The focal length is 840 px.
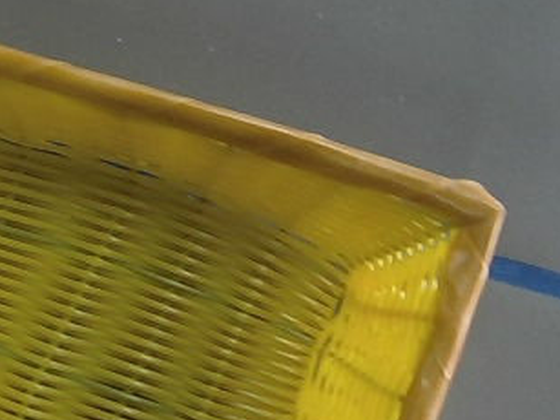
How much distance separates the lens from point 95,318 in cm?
33.8

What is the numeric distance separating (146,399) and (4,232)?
0.089 m

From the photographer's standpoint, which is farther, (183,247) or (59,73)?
(183,247)

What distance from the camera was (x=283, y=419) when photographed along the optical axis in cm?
34.1

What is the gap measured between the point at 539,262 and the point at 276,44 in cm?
13.9

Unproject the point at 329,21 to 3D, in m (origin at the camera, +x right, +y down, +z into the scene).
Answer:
(0.020, -0.077, 0.348)

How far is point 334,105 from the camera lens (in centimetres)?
34.7

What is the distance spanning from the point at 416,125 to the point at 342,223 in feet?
0.200

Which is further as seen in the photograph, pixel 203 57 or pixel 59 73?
pixel 203 57

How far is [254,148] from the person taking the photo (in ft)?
0.932

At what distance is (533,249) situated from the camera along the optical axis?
347mm

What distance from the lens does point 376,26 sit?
347 mm

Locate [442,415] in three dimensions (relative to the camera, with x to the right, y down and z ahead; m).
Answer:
(0.066, 0.084, 0.347)

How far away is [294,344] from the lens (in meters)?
0.340

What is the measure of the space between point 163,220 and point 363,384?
10.3cm

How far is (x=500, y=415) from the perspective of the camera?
0.346 m

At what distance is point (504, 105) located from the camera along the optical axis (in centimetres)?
34.7

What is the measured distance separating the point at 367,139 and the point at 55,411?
0.553 ft

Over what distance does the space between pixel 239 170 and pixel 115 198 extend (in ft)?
0.207

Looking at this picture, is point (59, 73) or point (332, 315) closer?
point (59, 73)

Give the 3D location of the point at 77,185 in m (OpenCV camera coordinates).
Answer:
(-0.082, -0.010, 0.338)
